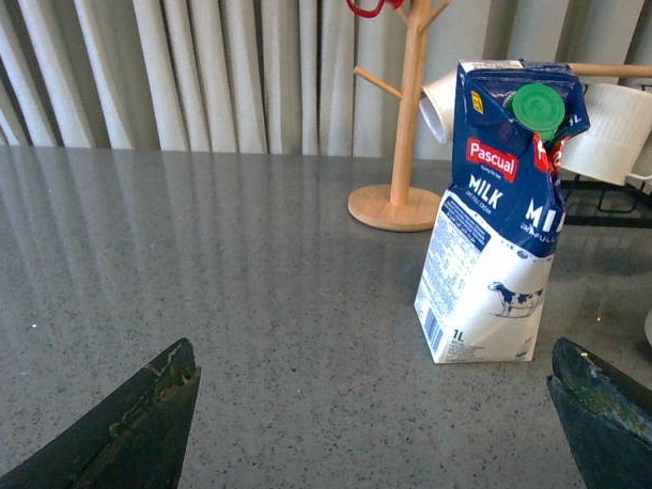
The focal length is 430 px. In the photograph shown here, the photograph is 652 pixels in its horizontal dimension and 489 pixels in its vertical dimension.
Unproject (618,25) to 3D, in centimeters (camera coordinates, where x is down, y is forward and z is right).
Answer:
(-31.9, 62.1, 42.5)

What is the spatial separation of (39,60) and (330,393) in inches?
28.97

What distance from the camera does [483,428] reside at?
0.26 meters

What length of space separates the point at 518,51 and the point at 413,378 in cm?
58.6

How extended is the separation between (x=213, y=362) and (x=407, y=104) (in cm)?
33.7

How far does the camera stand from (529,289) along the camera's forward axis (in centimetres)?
25.2

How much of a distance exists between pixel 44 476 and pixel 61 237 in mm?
473

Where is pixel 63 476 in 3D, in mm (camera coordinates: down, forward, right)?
(33, 60, -37)

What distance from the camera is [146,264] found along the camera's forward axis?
16.40 inches

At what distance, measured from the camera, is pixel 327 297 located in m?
0.38

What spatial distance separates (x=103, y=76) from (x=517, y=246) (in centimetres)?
71.5

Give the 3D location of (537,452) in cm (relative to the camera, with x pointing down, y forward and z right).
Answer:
(12.1, 24.2, 12.3)

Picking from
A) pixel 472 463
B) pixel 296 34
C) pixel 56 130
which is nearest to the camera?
pixel 472 463

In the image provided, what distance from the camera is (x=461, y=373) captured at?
0.30 meters

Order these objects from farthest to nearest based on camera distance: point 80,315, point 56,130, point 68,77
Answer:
1. point 56,130
2. point 68,77
3. point 80,315

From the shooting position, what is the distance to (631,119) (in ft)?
1.47

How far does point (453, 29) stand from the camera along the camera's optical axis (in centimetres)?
63.3

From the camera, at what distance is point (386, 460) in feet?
0.77

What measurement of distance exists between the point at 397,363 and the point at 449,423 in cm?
5.8

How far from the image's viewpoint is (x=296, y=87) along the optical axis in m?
0.70

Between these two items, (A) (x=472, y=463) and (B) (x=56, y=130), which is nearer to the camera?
(A) (x=472, y=463)

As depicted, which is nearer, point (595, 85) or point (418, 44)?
point (418, 44)
